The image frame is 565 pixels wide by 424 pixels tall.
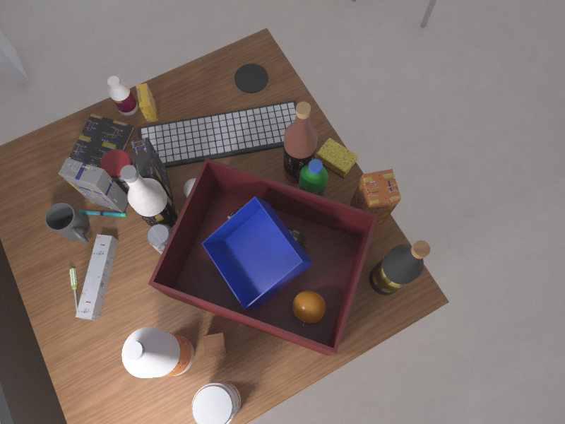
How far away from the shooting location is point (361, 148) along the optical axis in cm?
204.9

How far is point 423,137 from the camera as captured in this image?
206.9 cm

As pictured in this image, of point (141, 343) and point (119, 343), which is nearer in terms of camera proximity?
point (141, 343)

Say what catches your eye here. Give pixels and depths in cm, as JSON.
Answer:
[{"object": "keyboard", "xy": [220, 133], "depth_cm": 119.8}, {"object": "screwdriver", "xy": [73, 284], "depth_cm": 106.7}]

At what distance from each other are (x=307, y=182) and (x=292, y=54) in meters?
1.402

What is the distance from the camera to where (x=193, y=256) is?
1.099 m

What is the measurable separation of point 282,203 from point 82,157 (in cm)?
54.6

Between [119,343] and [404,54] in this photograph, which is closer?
[119,343]

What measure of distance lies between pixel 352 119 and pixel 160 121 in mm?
1109

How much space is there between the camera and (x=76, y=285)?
1071 millimetres

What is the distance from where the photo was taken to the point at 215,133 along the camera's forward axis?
1195 mm

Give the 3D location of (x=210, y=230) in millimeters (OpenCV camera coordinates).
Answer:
(-179, 45, 1122)

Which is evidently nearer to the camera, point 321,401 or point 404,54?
point 321,401

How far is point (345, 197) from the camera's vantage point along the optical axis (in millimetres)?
1156

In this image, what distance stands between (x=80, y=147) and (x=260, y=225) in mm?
546

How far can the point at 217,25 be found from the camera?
89.45 inches

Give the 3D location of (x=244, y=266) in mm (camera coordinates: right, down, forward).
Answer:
(-86, 123, 1027)

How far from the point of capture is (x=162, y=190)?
958mm
